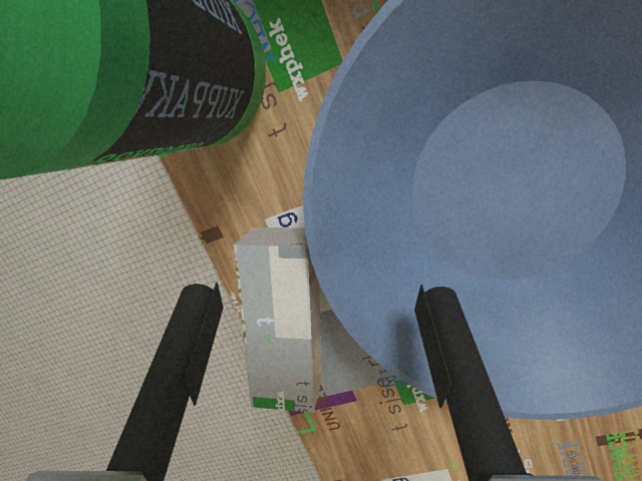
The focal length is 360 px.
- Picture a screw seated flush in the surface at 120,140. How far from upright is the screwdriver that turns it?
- Around 89°.
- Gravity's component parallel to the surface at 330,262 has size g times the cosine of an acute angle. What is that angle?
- Around 40°.
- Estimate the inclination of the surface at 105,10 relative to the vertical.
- Around 0°.
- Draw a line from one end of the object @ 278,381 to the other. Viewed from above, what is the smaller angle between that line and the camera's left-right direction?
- Around 88°.
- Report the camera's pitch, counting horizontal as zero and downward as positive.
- Around 70°.
